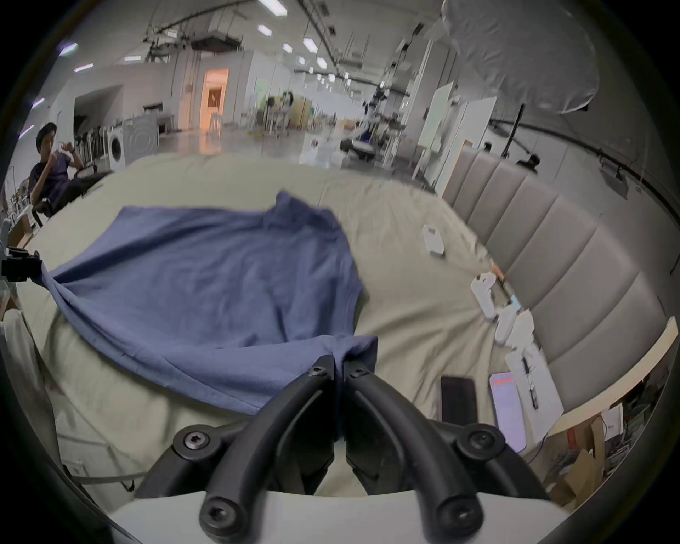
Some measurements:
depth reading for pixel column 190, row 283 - 257 mm
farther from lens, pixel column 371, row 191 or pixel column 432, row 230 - pixel column 371, row 191
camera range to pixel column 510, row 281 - 487 mm
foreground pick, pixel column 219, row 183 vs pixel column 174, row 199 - pixel column 174, row 199
